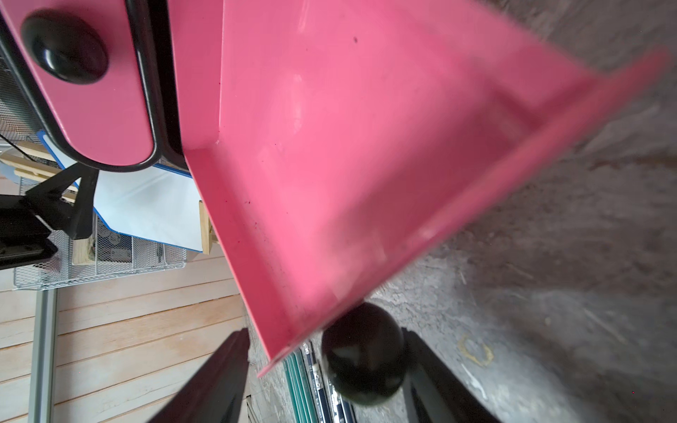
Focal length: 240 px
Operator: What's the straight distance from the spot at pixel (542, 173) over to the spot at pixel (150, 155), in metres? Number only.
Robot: 0.238
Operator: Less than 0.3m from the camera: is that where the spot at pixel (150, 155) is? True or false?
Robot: True
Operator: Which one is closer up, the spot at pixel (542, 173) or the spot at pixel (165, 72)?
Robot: spot at pixel (542, 173)
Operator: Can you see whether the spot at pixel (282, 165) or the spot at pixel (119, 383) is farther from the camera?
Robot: spot at pixel (119, 383)
